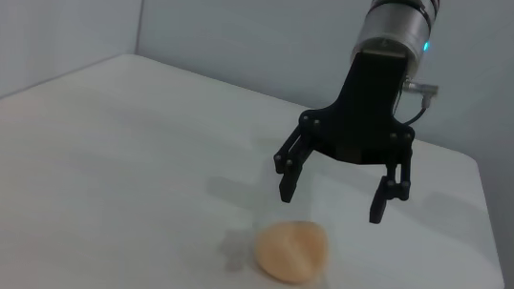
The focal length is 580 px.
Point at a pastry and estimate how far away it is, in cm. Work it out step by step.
Location: (292, 251)
Edge pixels: (253, 253), (328, 253)
Apparent span = 328 - 253 = 75 px
Real span: about 6.5 cm
Depth = focal length * real span / apparent span = 580 * 6.5 / 75 = 50.3 cm
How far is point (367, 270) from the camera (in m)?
0.541
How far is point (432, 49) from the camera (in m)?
0.841
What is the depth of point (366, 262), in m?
0.553
